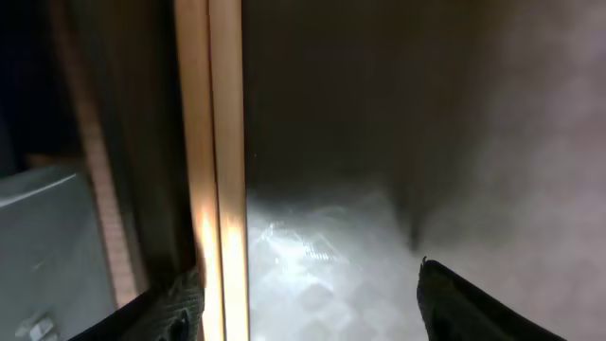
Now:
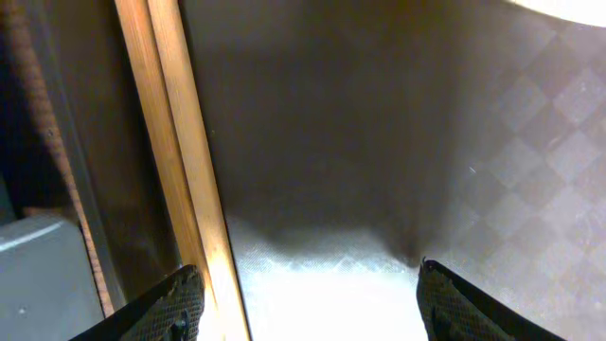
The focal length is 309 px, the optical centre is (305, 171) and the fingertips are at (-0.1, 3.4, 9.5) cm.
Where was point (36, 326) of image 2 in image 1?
[49, 281]
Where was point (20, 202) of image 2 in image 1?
[23, 150]
